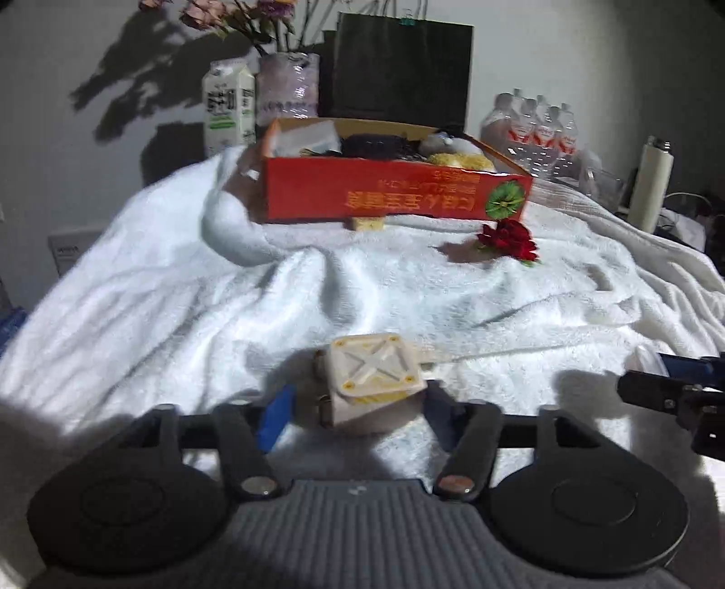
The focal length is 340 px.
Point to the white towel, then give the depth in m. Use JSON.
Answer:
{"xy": [181, 308], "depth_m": 0.215}

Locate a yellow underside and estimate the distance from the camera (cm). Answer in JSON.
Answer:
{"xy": [373, 375], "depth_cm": 14.2}

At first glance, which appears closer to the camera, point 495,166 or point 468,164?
point 468,164

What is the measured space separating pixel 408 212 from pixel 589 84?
66.7cm

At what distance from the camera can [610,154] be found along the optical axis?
2.063 feet

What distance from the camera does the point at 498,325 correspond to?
195 mm

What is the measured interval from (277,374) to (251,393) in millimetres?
19

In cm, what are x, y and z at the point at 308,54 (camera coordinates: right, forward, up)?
(-9.3, 48.6, 44.9)

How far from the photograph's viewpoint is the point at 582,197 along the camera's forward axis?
0.427m

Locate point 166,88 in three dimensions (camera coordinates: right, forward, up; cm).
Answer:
(-46.0, 58.7, 51.0)

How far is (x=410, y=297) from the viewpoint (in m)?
0.245

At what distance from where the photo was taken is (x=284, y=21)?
16.11 inches

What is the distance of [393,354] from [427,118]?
0.544 m

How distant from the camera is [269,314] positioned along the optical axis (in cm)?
20.4

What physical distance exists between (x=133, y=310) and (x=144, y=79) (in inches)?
29.35

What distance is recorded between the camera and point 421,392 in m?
0.138

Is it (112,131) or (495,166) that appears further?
(112,131)

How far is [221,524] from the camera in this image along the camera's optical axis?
46mm

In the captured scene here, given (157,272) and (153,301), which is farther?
(157,272)
